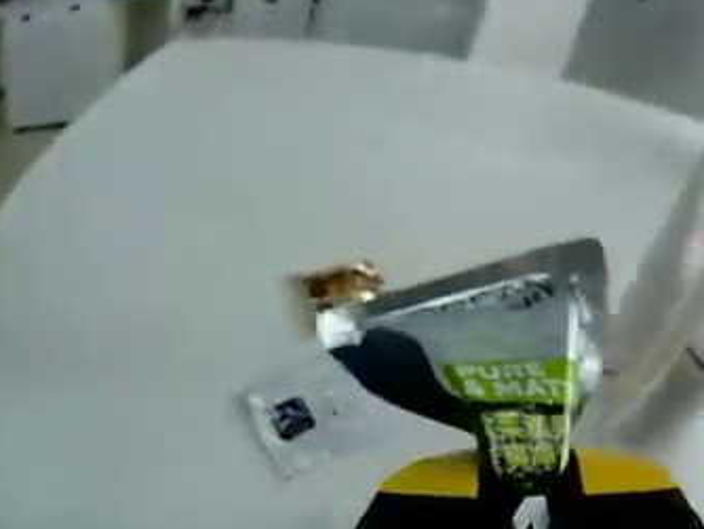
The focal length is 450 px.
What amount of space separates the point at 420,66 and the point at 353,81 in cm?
23.1

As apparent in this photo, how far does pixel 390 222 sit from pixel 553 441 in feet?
1.035

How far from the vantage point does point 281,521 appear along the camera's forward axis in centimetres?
19.3

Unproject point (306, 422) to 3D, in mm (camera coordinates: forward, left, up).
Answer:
(238, 29, -85)

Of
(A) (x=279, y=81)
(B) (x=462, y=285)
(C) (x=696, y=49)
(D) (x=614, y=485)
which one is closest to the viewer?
(D) (x=614, y=485)

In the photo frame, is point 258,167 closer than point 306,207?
No

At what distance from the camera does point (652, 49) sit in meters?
2.230

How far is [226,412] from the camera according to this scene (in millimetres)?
240

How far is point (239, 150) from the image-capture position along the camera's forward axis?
0.481m

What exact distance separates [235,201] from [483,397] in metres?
0.336

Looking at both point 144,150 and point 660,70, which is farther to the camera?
point 660,70

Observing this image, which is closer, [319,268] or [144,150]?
[319,268]

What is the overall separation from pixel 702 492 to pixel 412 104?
2.073ft

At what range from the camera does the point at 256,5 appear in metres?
1.919

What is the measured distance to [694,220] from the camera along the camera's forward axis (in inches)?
6.32

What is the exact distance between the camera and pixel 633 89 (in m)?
2.460

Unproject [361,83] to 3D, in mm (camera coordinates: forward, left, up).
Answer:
(720, -1, 303)

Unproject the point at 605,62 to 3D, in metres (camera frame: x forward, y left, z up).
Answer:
(2.627, -1.739, 1.515)

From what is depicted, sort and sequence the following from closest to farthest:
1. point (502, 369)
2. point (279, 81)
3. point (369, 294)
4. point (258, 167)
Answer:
point (502, 369), point (369, 294), point (258, 167), point (279, 81)

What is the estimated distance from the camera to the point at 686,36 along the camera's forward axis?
195.4cm

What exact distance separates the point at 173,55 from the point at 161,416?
2.577 ft

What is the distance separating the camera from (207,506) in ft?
0.638

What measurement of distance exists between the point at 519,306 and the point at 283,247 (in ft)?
0.804
